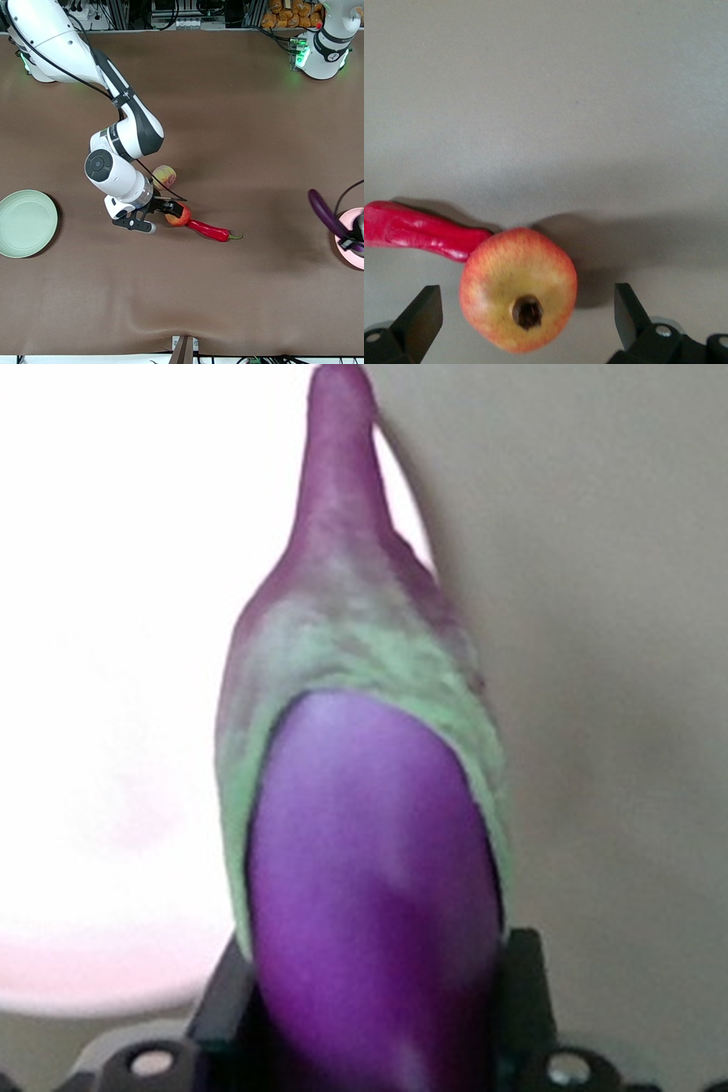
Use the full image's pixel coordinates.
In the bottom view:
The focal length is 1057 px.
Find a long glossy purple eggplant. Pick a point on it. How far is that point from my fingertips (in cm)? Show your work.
Where the fingertips would meet: at (385, 1026), depth: about 16.4 cm
Long glossy purple eggplant: at (365, 862), depth: about 12.1 cm
Ahead = object depth - fingertip depth = 12.1 - 16.4 = -4.3 cm
Right of the fingertips: about 0.0 cm
Down from the fingertips: about -3.5 cm
Distance = sqrt(ahead^2 + right^2 + down^2) = sqrt((-4.3)^2 + 0.0^2 + (-3.5)^2) = 5.5 cm
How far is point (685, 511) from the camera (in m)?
0.281
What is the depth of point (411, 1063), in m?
0.123
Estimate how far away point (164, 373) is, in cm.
27.6
